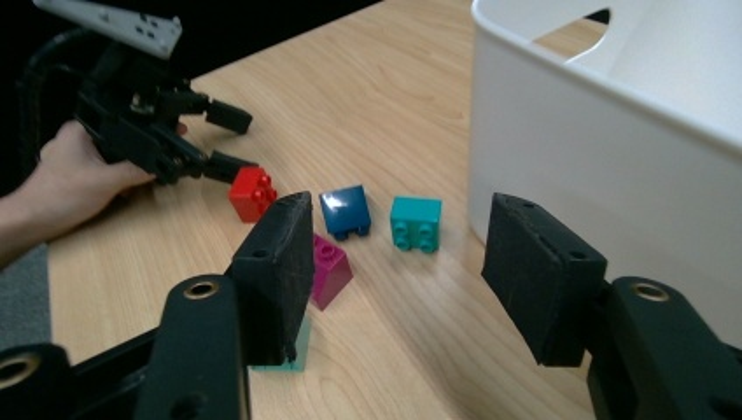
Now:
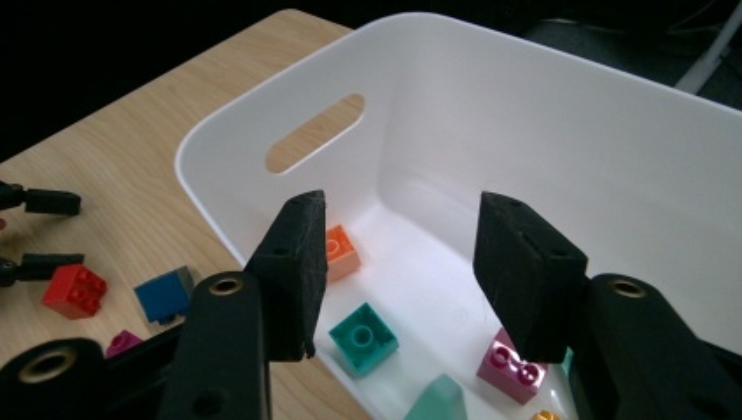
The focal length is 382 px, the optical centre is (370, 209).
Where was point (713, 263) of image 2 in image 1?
out of view
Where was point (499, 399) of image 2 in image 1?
out of view
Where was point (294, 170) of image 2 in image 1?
hidden
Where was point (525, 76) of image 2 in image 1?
out of view
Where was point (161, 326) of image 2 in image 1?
[334, 241]
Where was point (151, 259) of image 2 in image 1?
[319, 180]
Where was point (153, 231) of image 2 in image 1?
[319, 156]
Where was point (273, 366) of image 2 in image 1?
[462, 298]
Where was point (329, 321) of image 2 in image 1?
hidden
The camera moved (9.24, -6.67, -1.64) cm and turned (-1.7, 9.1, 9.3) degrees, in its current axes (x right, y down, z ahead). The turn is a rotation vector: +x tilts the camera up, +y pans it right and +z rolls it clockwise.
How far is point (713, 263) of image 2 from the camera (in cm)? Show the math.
Same point in image 1: out of view, so can't triangulate
Depth by eye: about 19.1 cm
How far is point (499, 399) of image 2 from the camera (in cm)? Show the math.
Same point in image 1: out of view, so can't triangulate
Depth by eye: about 22.6 cm
